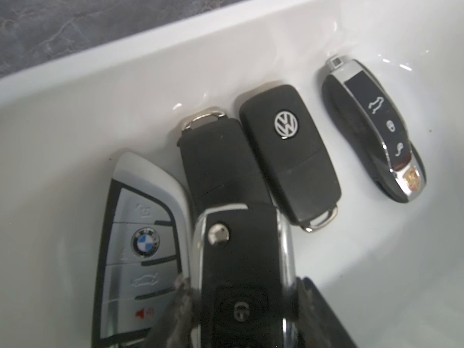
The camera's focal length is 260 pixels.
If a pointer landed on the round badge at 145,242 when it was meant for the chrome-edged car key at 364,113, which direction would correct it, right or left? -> right
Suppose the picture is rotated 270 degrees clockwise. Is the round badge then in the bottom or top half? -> bottom
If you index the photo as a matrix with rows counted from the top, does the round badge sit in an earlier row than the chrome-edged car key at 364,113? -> no
